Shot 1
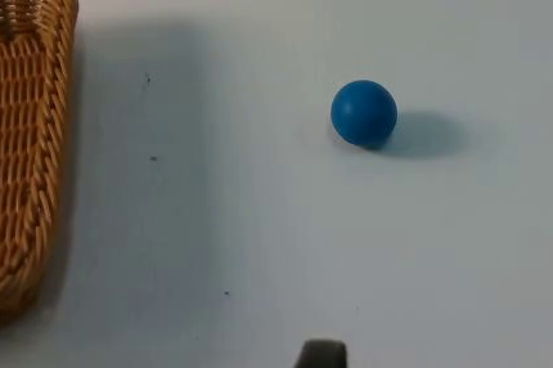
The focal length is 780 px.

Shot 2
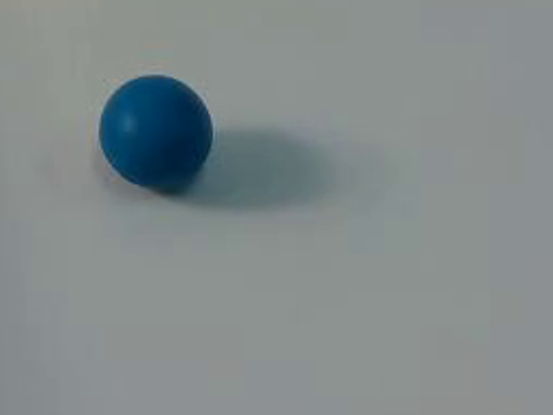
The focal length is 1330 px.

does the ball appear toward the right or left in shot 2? Left
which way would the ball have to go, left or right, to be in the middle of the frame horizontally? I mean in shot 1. Left
